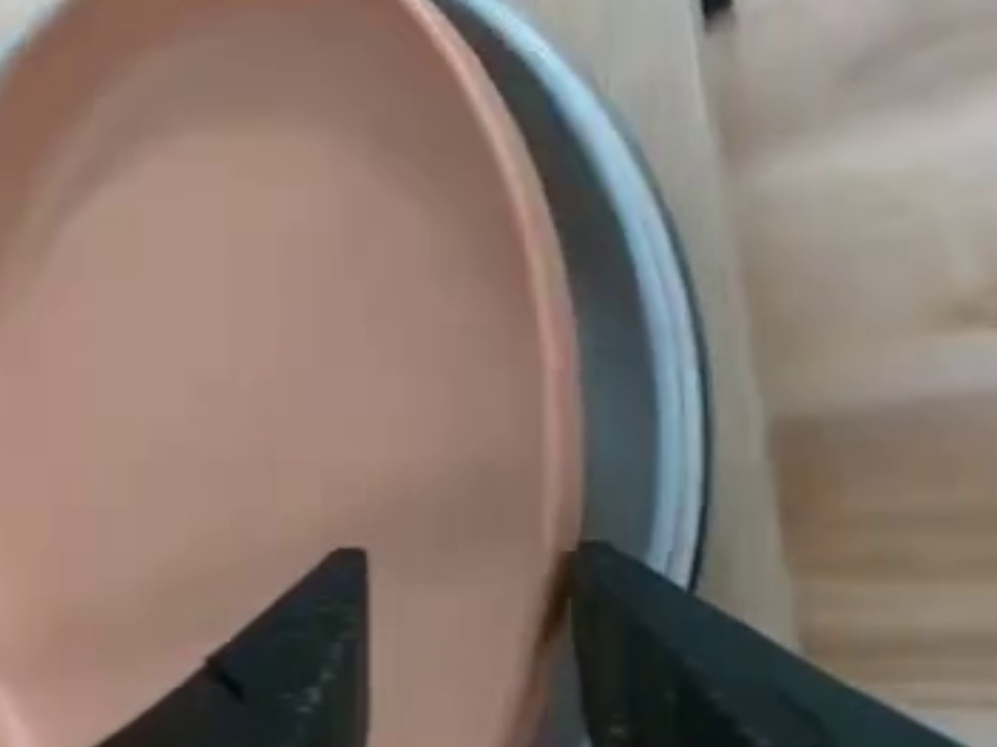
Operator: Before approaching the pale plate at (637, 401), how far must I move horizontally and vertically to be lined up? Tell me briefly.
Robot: 24 mm right and 15 mm up, then it's aligned.
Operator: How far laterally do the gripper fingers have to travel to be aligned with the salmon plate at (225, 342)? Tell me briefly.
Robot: Should be 42 mm left.
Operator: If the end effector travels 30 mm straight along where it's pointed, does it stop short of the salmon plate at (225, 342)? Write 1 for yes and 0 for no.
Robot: 1
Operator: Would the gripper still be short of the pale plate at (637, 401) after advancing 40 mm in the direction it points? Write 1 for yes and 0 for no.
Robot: 0
